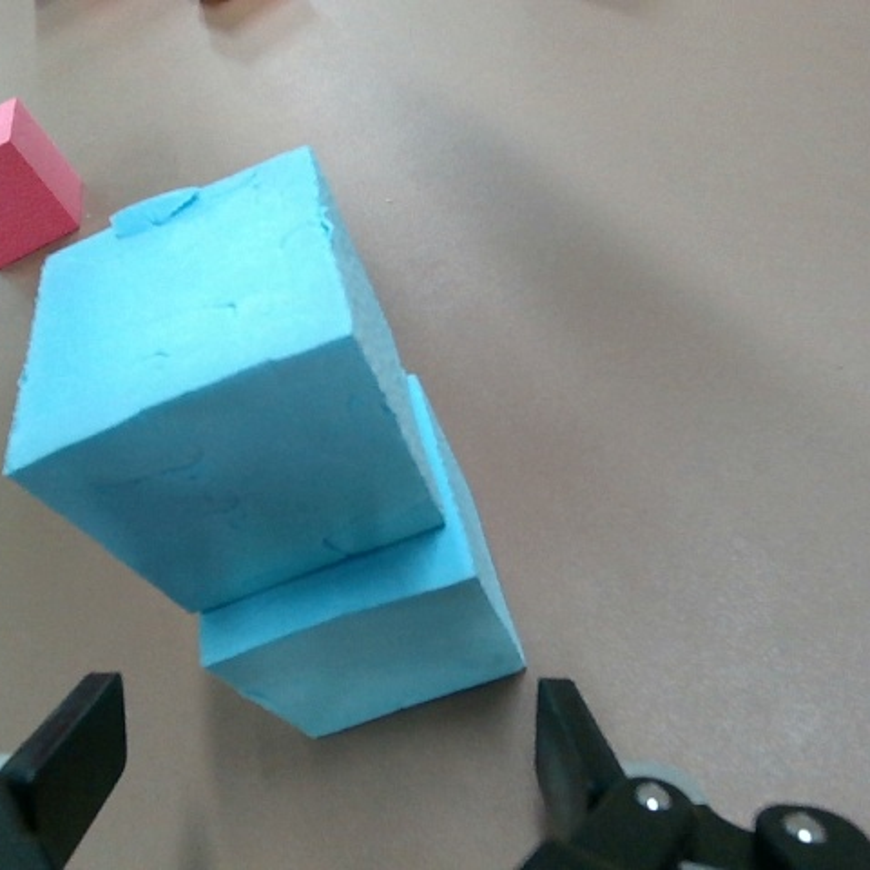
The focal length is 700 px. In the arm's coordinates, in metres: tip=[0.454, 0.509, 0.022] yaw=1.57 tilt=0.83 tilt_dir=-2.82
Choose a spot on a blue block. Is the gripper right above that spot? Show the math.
Blue block: pixel (216, 417)
Going straight down, the gripper lands at: (337, 693)
Gap right in the picture ≈ 0.012 m (measured parallel to the ground, though from here the point appears left of the landing spot)
Gap up in the picture ≈ 0.018 m
Picture right, in the arm's axes = (cos(yaw), sin(yaw)) = (cos(1.57), sin(1.57)) = (0.001, 1.000)
Picture up, in the arm's axes = (-sin(yaw), cos(yaw)) = (-1.000, 0.001)
Move = gap right × picture right + gap up × picture up = 0.012 × (0.001, 1.000) + 0.018 × (-1.000, 0.001) = (-0.018, 0.012) m
Target = tip + move = (0.454, 0.509) + (-0.018, 0.012) = (0.436, 0.521) m
Distance to move = √((-0.018)² + 0.012²) = 0.022 m
Lined up (within 0.02 m)? 0.022 ≥ 0.02, so no
